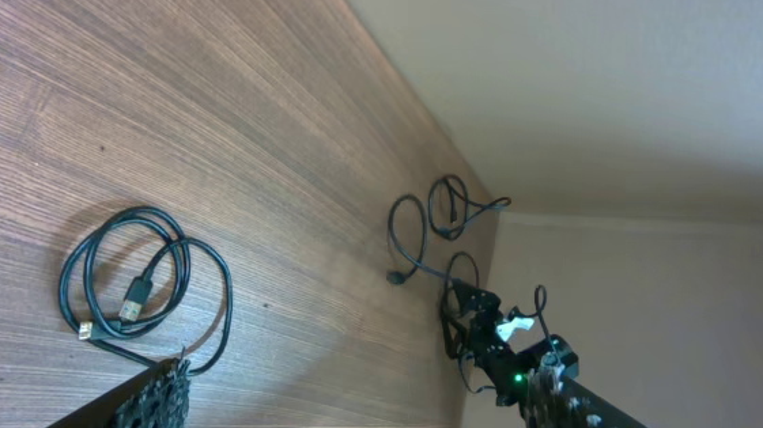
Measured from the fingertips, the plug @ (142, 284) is 11.5 inches away.
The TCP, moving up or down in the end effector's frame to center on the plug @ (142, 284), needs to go 4.4 inches down.
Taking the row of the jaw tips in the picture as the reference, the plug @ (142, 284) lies above it.
